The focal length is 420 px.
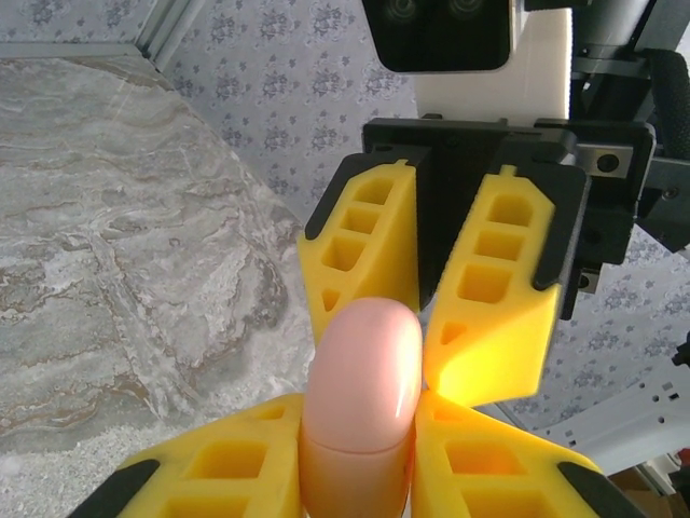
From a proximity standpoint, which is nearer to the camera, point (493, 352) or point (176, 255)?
point (493, 352)

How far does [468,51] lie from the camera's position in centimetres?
12.4

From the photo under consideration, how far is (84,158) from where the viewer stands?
1.496ft

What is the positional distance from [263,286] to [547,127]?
45.3 cm

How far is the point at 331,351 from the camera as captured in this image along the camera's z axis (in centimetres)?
7.7

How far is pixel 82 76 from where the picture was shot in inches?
20.62

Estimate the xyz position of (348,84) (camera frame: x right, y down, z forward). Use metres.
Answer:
(-0.002, -0.272, 0.658)

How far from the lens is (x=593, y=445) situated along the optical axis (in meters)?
0.411

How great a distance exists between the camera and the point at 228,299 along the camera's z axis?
19.25 inches

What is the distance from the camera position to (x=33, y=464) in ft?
0.930

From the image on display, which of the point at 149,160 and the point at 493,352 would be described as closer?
the point at 493,352

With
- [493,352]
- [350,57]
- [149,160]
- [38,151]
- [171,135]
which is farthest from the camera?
[350,57]

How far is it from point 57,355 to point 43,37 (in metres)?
0.432

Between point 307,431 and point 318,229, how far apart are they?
2.52 inches

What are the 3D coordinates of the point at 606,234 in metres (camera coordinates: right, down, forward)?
(0.084, -0.008, 0.138)

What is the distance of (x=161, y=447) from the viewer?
66 mm

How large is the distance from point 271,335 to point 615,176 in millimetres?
429

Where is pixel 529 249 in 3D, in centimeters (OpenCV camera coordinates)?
(4.3, -0.2, 10.0)

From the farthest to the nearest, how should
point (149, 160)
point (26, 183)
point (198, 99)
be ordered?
point (198, 99), point (149, 160), point (26, 183)

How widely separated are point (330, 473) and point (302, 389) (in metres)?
0.441

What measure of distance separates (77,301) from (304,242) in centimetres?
33.3

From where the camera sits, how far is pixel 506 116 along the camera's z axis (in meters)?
0.150

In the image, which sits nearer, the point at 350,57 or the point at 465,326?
the point at 465,326
